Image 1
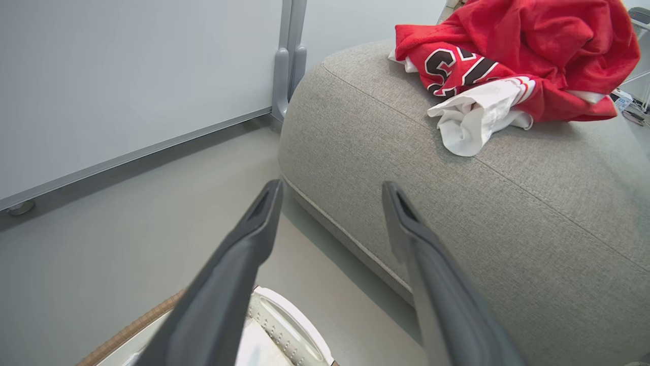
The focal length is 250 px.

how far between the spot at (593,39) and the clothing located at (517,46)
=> ~6.4 centimeters
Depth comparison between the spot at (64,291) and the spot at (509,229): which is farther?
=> the spot at (64,291)
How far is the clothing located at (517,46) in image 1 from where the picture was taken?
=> ~24.8 centimeters
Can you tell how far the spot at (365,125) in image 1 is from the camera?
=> ~32.0 centimeters
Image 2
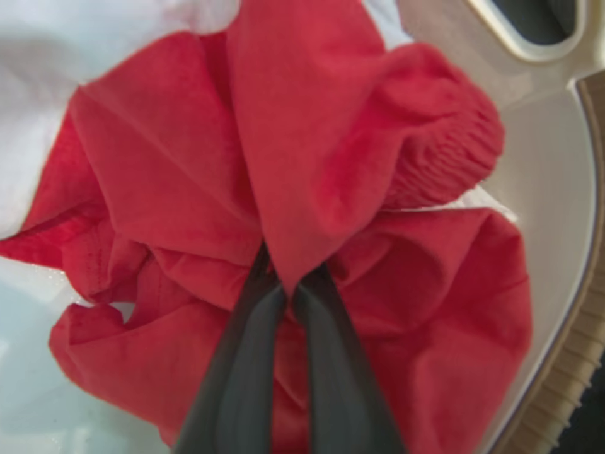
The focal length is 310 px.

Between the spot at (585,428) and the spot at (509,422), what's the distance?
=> ~29.2 centimeters
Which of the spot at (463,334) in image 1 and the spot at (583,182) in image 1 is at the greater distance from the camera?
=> the spot at (583,182) in image 1
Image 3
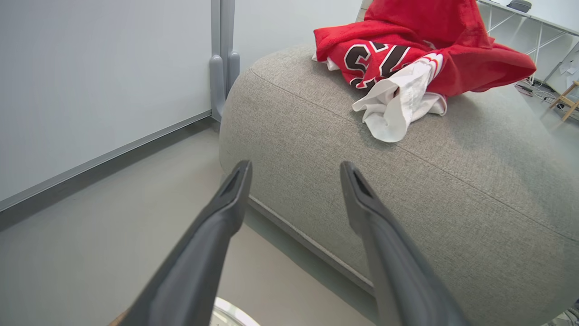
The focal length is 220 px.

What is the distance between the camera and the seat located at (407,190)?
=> ~25.4 centimeters
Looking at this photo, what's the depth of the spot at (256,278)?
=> ~41.8 centimeters
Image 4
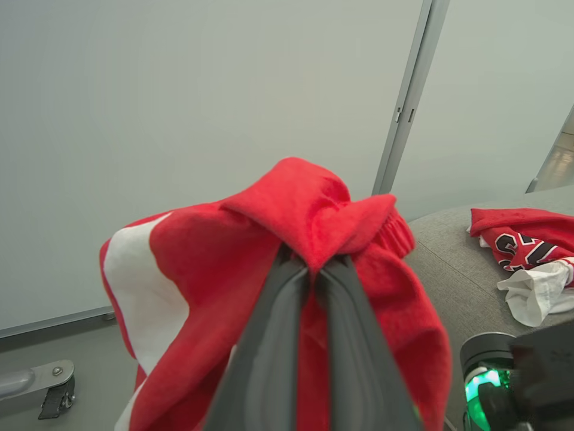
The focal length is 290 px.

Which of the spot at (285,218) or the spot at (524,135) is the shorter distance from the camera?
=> the spot at (285,218)
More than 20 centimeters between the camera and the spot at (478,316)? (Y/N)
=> Y
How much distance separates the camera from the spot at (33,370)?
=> ~49.1 centimeters
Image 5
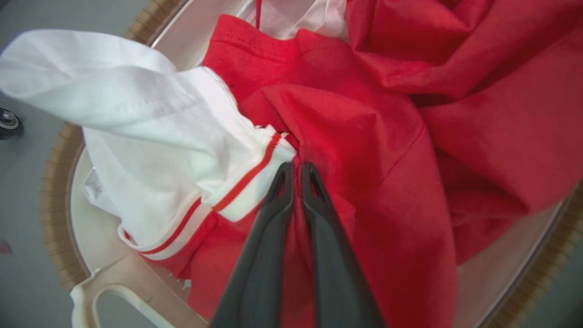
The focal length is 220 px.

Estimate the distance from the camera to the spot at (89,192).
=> ~11.3 centimeters
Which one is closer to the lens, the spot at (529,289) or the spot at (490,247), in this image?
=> the spot at (529,289)
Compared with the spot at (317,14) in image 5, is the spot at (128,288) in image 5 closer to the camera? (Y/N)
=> Y
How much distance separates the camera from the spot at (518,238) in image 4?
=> ~37.9 centimeters
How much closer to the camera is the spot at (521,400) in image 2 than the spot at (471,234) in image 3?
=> 13.0 centimeters
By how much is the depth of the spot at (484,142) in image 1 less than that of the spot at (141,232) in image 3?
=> 17.7 centimeters
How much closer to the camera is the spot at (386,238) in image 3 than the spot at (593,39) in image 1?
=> 15.3 centimeters
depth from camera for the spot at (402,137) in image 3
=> ~24.5 centimeters
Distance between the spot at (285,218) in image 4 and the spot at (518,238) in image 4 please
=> ~43.4 centimeters
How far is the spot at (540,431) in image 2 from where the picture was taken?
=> ~9.7 centimeters
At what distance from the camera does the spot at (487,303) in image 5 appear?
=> ~11.6 centimeters
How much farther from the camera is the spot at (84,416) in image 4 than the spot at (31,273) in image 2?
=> 37.4 centimeters
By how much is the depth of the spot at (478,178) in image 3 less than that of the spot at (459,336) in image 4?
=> 16.9 centimeters
